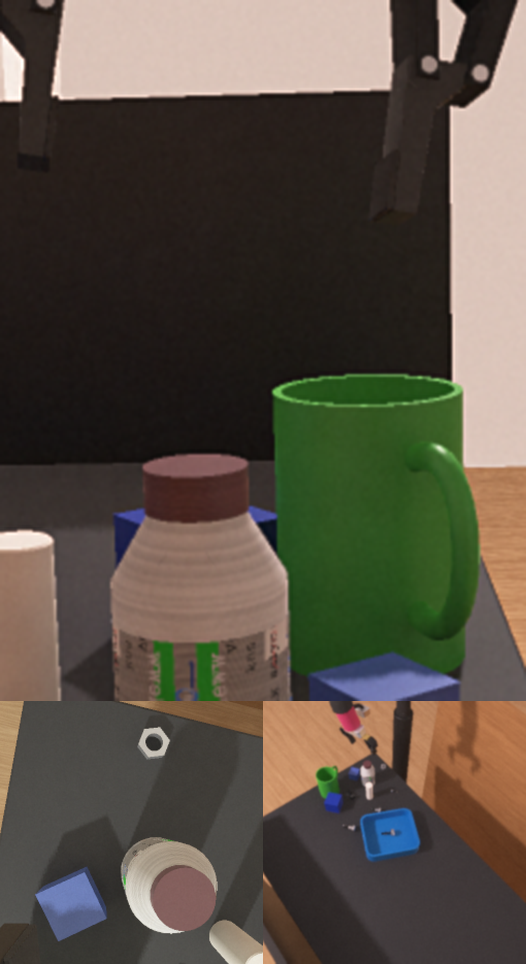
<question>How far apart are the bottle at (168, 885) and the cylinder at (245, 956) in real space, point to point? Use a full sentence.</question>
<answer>The estimated distance from the cylinder at (245, 956) to the bottle at (168, 885) is 8.0 centimeters.</answer>
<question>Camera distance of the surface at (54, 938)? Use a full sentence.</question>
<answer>Along the camera's viewing axis, the surface at (54, 938) is 28.4 centimeters out.</answer>
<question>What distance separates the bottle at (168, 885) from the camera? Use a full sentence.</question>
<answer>The distance from the camera to the bottle at (168, 885) is 18.0 centimeters.</answer>
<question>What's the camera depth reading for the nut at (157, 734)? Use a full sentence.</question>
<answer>From the viewpoint of this photo, the nut at (157, 734) is 27.7 centimeters away.</answer>
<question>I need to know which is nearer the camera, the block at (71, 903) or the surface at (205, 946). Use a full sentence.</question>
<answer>Checking the block at (71, 903) against the surface at (205, 946), the one with less depth is the block at (71, 903).</answer>
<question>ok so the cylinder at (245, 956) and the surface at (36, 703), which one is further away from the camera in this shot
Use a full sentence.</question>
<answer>In terms of distance to the camera, between the cylinder at (245, 956) and the surface at (36, 703) the larger belongs to the surface at (36, 703).</answer>
